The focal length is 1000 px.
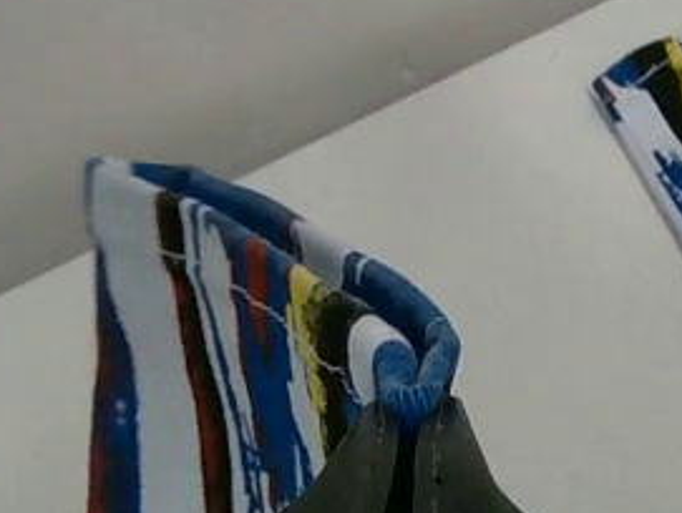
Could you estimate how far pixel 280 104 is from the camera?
486 millimetres

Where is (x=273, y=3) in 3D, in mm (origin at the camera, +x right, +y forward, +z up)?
(-28, 440, 109)

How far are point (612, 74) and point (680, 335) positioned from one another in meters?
0.132

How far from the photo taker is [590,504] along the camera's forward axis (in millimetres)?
341

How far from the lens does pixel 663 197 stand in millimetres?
402

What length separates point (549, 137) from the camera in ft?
1.438

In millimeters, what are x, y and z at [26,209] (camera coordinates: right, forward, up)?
(-147, 487, 21)

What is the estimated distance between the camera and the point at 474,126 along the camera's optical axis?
1.488ft

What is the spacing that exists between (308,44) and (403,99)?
2.01 inches

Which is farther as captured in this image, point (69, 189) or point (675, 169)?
point (69, 189)

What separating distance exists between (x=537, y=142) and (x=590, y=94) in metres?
0.036

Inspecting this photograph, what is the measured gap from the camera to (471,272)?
1.342ft

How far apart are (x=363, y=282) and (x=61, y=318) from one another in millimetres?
316

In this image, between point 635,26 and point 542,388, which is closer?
point 542,388

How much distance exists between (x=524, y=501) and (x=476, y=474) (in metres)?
0.255

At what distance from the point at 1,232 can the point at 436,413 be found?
1.313 feet

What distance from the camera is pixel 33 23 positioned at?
0.412 m

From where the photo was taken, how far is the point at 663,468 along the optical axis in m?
0.341

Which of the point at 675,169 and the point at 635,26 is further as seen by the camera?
the point at 635,26

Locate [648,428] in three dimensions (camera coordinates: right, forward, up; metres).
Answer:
(0.111, 0.350, -0.063)

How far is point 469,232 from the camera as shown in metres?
0.421
